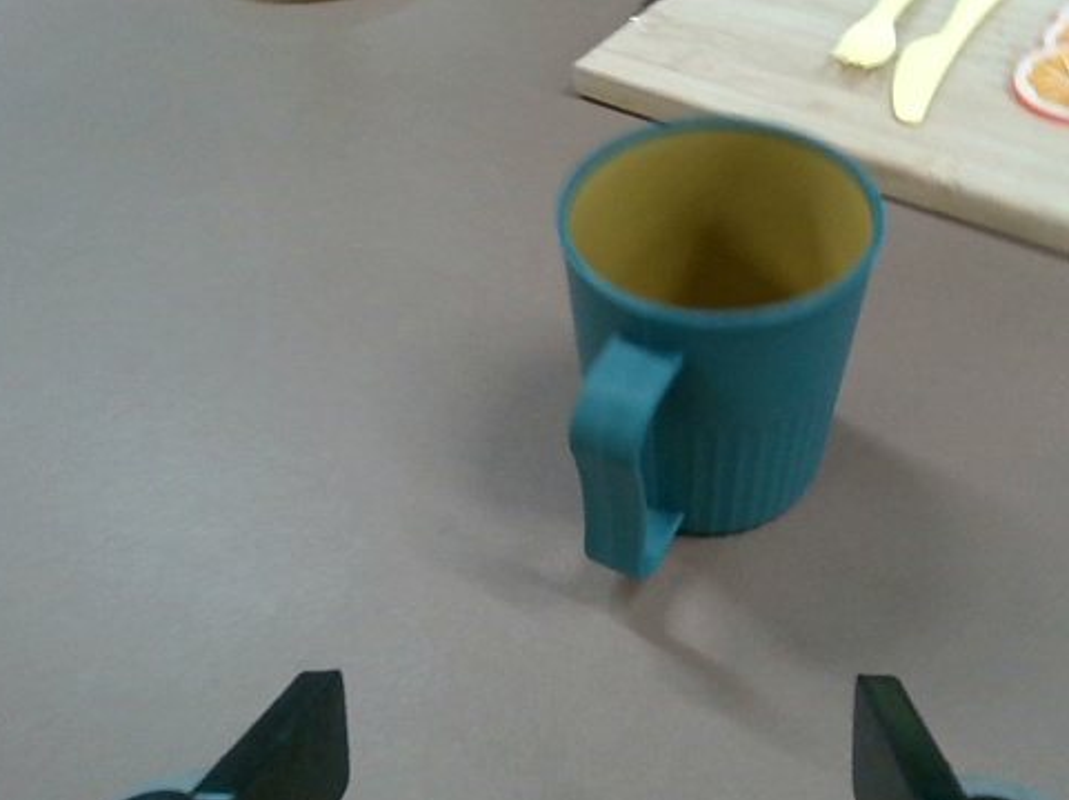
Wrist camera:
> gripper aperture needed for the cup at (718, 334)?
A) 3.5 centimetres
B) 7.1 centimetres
B
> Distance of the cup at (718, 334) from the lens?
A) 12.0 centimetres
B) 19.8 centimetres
B
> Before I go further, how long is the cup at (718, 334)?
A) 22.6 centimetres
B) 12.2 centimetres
B
